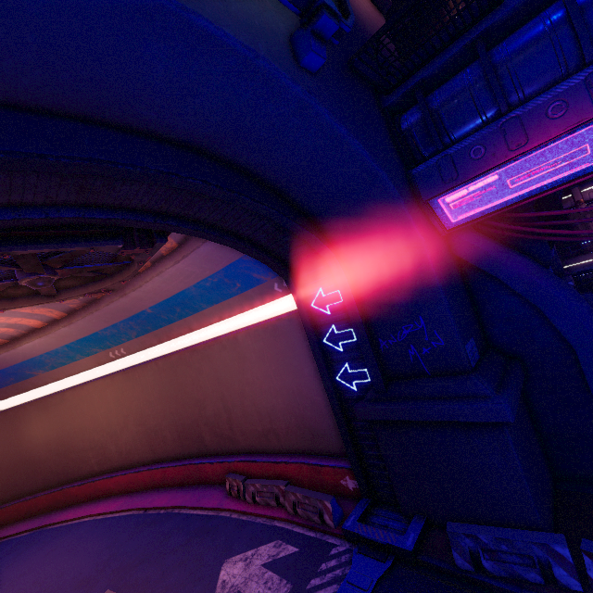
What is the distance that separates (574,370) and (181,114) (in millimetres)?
11936

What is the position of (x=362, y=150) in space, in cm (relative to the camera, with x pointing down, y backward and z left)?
(-341, -692, -155)

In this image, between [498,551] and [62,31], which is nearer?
[62,31]

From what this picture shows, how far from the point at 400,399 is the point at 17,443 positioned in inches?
1083

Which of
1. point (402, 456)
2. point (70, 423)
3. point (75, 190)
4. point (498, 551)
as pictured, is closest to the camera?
point (75, 190)

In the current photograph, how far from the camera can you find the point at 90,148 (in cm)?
514

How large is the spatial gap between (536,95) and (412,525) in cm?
1213

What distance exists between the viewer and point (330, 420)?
12320mm

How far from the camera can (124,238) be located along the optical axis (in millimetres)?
8109

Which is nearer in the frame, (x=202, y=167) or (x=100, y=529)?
(x=202, y=167)

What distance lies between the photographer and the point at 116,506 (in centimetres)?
1786

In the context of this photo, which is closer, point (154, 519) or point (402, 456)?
point (402, 456)

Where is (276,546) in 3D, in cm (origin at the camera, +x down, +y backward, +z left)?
(900, -1069, 72)

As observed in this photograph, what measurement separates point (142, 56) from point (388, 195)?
587cm

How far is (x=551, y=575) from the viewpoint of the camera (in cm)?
664

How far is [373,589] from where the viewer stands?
7984 mm

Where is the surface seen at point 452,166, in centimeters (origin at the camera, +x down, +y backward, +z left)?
(-345, -786, -414)

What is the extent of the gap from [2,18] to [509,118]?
359 inches

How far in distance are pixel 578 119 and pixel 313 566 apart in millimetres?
13698

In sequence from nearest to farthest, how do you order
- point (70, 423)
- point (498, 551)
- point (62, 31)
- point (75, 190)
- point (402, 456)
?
point (62, 31) < point (75, 190) < point (498, 551) < point (402, 456) < point (70, 423)

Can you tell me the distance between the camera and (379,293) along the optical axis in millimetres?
9281

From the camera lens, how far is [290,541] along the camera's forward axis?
10680 mm

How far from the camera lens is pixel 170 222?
26.8ft
